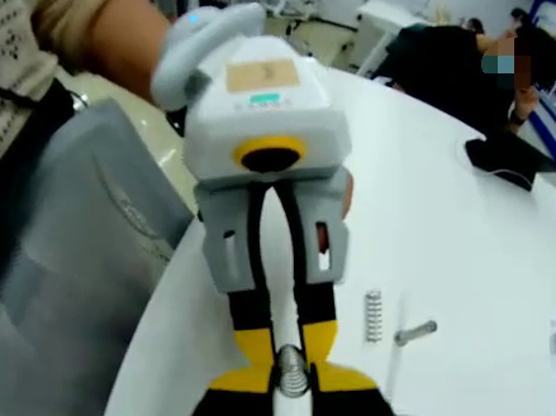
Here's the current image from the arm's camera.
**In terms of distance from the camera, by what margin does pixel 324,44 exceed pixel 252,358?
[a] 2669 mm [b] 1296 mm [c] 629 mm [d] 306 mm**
[a] 2669 mm

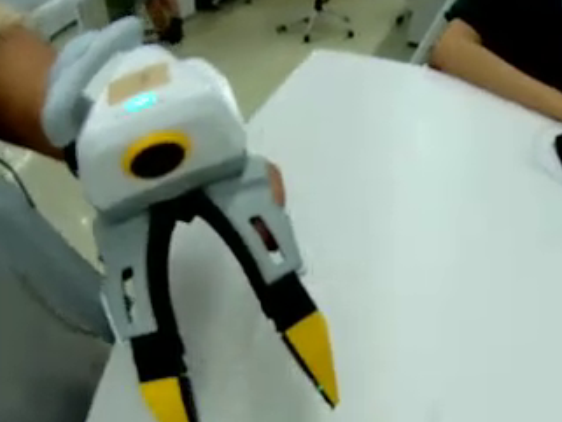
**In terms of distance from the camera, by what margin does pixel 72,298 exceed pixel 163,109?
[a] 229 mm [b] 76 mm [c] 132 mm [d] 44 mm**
[c] 132 mm

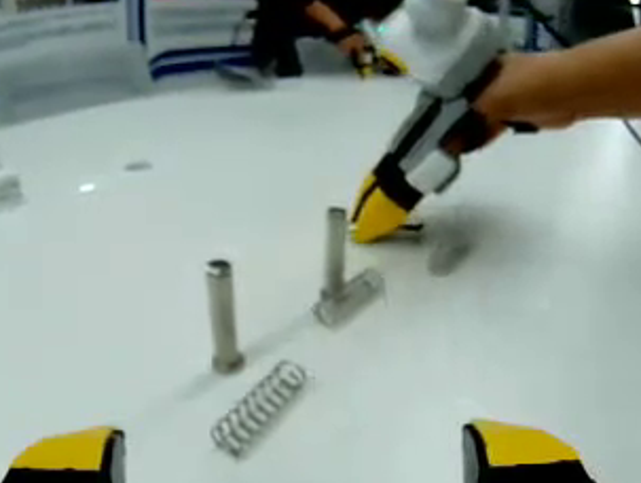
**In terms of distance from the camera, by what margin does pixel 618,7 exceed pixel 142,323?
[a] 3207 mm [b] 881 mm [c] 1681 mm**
[a] 3207 mm

